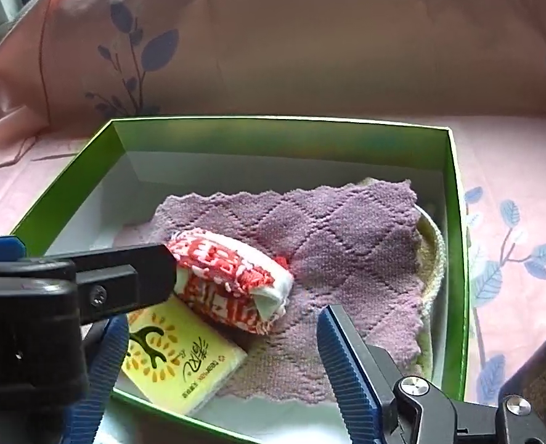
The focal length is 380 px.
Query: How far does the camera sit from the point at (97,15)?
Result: 0.406 m
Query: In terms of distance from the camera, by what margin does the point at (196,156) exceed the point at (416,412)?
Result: 0.228 m
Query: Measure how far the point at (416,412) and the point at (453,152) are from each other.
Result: 0.176 m
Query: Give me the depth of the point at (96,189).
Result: 0.292 m
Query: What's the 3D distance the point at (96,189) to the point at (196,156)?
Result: 0.090 m
